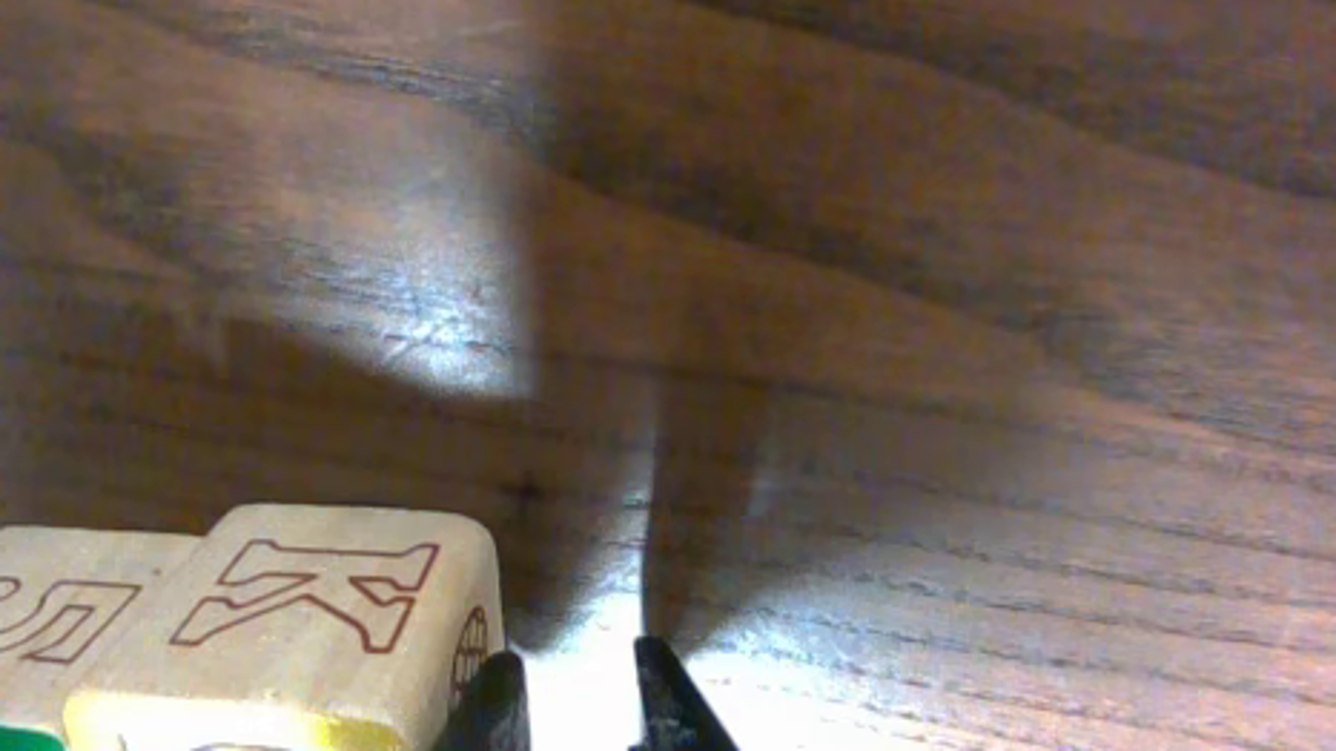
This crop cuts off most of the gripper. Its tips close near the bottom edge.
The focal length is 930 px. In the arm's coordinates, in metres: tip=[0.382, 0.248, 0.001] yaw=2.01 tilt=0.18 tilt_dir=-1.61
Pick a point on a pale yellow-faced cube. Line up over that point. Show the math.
Pale yellow-faced cube: at (259, 706)
Going straight down, the gripper lands at: (558, 672)
Offset right in the image ~ -0.019 m
Offset up in the image ~ 0.016 m (measured parallel to the ground, though from here the point appears below the landing spot)
Image right, in the arm's axes = (cos(yaw), sin(yaw)) = (cos(2.01), sin(2.01)) = (-0.425, 0.905)
Image up, in the arm's axes = (-sin(yaw), cos(yaw)) = (-0.905, -0.425)
Move = offset right * image right + offset up * image up = -0.019 * (-0.425, 0.905) + 0.016 * (-0.905, -0.425) = (-0.006, -0.024) m
Goal = tip + move = (0.382, 0.248) + (-0.006, -0.024) = (0.376, 0.224) m
Distance to move = sqrt((-0.006)**2 + (-0.024)**2) = 0.025 m
Lined up before the move (within 0.02 m)? 0.025 >= 0.02, so no
